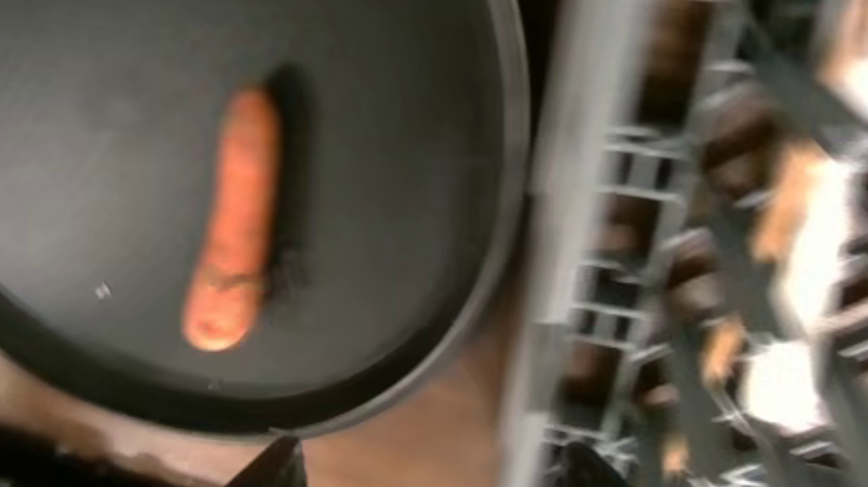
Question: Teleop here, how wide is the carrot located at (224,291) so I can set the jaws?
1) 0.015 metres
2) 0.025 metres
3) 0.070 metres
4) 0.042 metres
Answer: 2) 0.025 metres

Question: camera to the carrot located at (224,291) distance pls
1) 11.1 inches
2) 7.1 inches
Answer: 1) 11.1 inches

